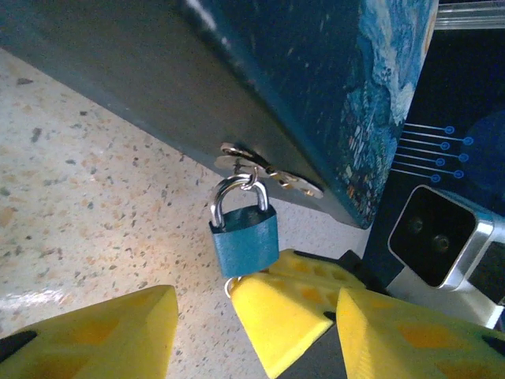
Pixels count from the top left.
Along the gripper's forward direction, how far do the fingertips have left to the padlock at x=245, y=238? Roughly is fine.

The padlock at x=245, y=238: 2 centimetres.

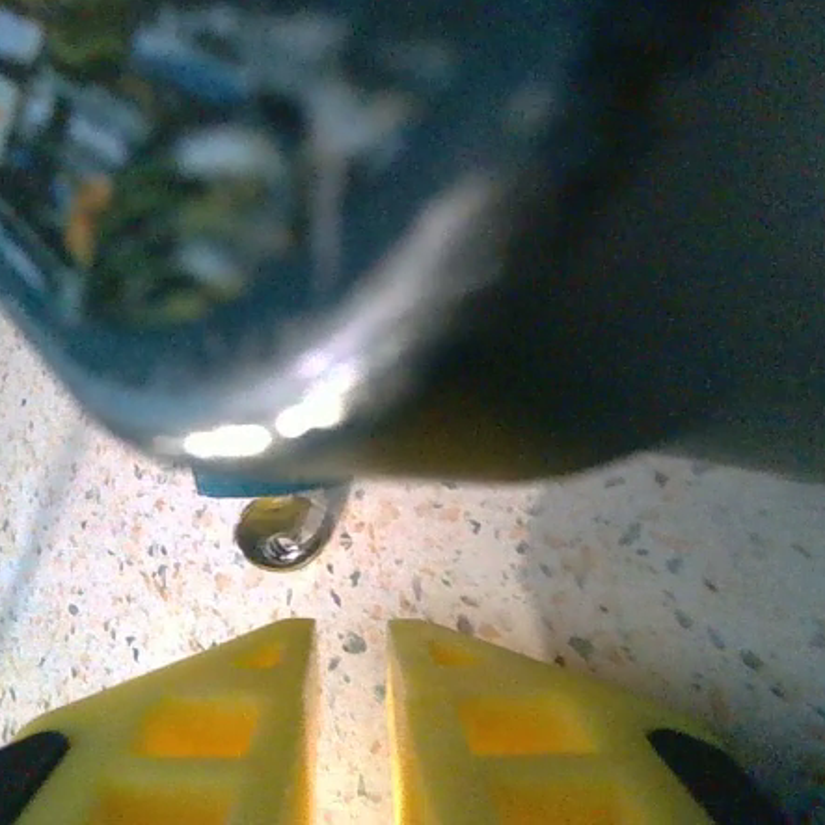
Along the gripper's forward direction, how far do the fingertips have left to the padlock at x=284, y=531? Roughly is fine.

The padlock at x=284, y=531: 3 centimetres.

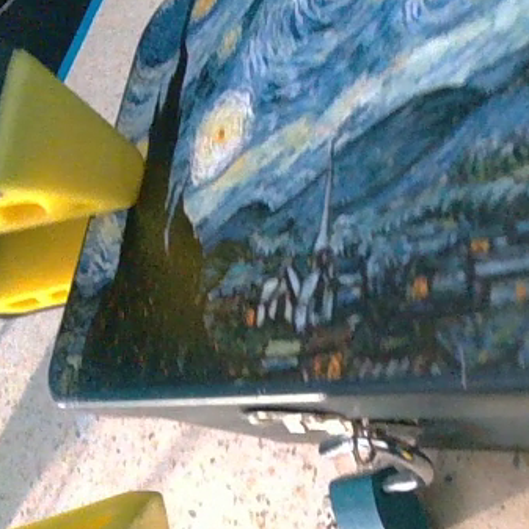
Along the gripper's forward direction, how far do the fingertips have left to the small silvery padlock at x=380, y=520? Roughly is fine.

The small silvery padlock at x=380, y=520: 3 centimetres.

